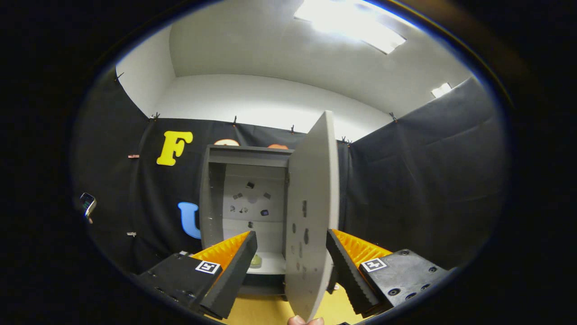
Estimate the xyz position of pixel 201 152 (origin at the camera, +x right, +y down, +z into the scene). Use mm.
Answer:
(-646, -131, 907)

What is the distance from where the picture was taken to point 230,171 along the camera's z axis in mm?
800

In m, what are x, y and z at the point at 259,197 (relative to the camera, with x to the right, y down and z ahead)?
(-0.182, 0.189, 0.809)

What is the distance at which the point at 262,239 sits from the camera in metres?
0.75

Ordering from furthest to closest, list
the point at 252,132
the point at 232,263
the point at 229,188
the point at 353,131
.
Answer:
the point at 353,131
the point at 252,132
the point at 229,188
the point at 232,263

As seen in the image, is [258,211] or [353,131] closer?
[258,211]

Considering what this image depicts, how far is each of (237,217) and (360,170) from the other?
3.718ft

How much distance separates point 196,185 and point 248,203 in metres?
0.41

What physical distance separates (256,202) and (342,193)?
0.87 m

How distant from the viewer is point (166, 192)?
0.75 meters

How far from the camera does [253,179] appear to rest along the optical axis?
0.82 metres

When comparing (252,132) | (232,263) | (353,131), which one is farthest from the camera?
(353,131)

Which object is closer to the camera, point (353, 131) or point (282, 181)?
point (282, 181)

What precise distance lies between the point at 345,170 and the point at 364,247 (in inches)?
55.32

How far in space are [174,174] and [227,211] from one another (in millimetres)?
523

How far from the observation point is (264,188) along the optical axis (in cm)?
82.7

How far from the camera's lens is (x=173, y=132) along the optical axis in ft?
2.83

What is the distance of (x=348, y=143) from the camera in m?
1.50

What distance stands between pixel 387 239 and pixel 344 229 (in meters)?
0.52

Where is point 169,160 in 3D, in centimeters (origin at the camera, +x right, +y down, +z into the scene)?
(-90.0, -6.3, 81.3)

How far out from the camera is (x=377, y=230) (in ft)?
2.92

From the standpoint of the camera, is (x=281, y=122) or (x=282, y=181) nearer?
(x=282, y=181)

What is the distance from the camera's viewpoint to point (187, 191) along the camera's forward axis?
0.81 meters
